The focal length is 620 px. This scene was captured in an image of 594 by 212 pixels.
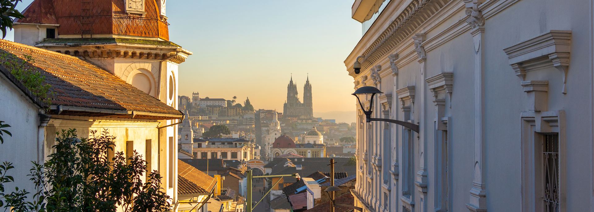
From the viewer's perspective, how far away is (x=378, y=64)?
16.4 meters

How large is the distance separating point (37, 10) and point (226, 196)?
35252 mm

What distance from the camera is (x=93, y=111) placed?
420 inches

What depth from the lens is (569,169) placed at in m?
5.07

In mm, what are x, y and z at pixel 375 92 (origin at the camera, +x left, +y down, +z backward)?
(-1388, -236, -10930)

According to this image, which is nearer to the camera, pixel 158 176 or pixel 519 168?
pixel 519 168

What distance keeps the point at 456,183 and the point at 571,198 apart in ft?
11.9

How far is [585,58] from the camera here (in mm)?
4746

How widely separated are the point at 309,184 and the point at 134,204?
2459 cm

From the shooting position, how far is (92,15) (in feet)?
59.0

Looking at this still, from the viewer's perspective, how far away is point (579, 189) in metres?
4.90

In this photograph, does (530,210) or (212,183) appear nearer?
(530,210)

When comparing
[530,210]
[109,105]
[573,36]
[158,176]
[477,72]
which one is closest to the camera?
[573,36]

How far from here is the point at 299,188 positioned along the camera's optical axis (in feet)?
156

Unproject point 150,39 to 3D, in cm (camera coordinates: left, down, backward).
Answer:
(432, -195, -1809)

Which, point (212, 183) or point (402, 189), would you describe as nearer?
point (402, 189)

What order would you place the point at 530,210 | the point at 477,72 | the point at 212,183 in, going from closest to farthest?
1. the point at 530,210
2. the point at 477,72
3. the point at 212,183

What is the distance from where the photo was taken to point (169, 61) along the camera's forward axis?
1866 centimetres

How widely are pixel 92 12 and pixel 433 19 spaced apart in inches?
465

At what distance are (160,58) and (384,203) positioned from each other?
25.3 feet

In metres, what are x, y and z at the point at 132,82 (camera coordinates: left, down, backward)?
(4.74, -0.69, -17.72)

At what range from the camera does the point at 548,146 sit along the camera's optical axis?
5719mm

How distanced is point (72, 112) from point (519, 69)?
721 centimetres
